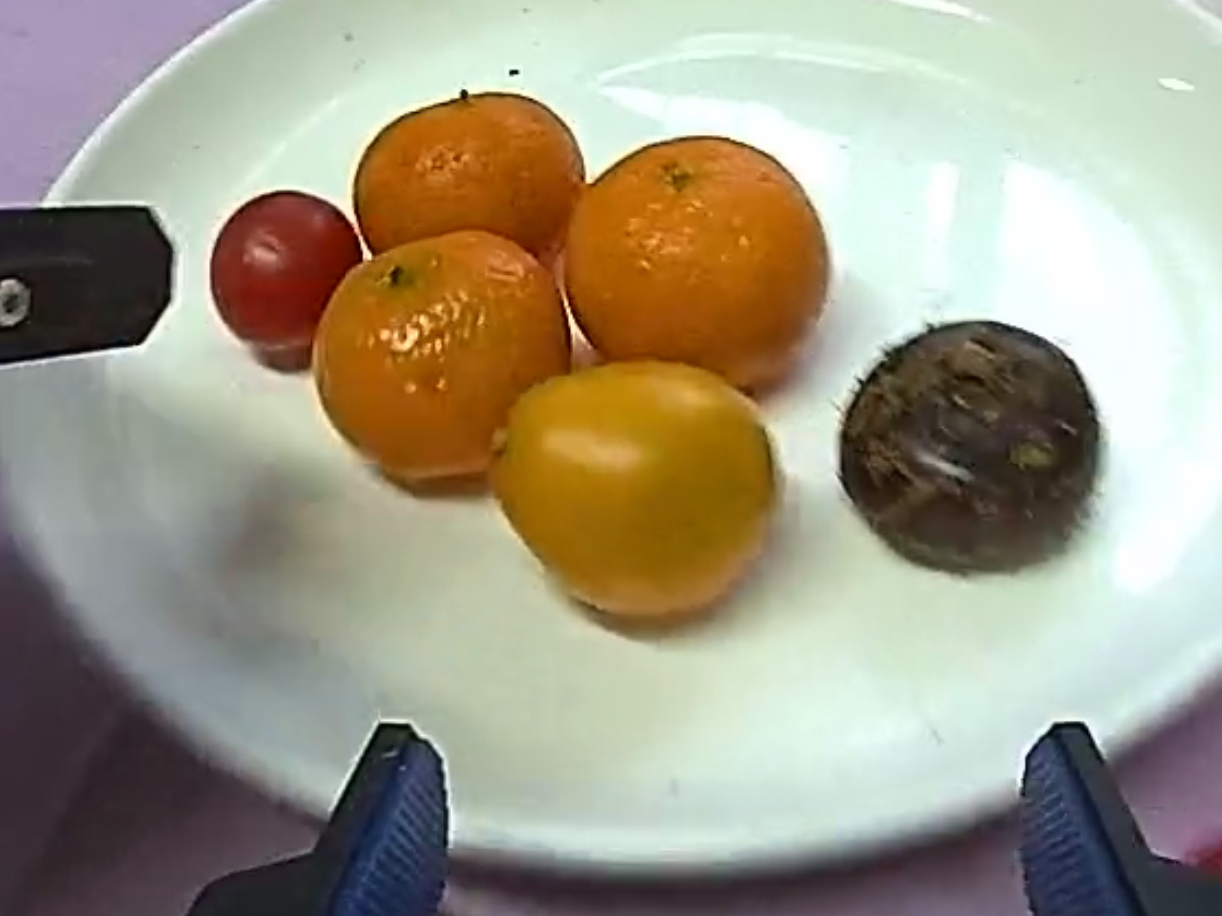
### After a quarter turn counterclockwise, is the round orange fruit located at (492, 162) below or above the dark brown fruit located at (967, 438)?
Below.

### If this image were shown on a transparent display and viewed from its back, is the round orange fruit located at (492, 162) to the left or right of the dark brown fruit located at (967, 438)?
Right.

